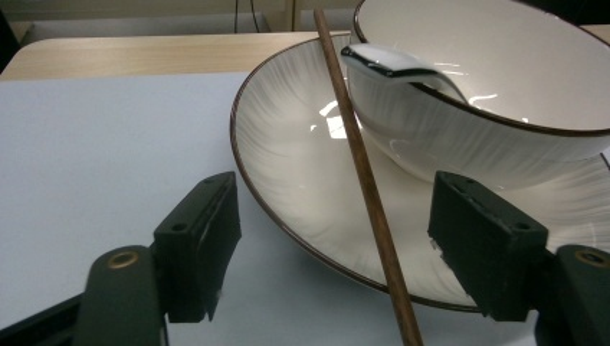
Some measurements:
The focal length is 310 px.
Question: Looking at this photo, what's the depth of the surface at column 461, row 185? Measure in centimeters.
Answer: 8.2 cm

Question: Give me the depth of the chopstick @ column 367, row 188. Measure in centimeters.
Answer: 11.6 cm

Question: The surface at column 223, row 198 further away than the surface at column 409, row 209?
Answer: no

Question: What's the distance between the surface at column 461, row 185 and the surface at column 223, row 198? Measure in centimeters.
Answer: 6.3 cm

Question: Need depth of the surface at column 117, row 242 from the camera. Measure in centimeters.
Answer: 13.4 cm

Question: Straight-line distance, the chopstick @ column 367, row 188 to the surface at column 117, row 242? Measure in centimeters.
Answer: 10.9 cm

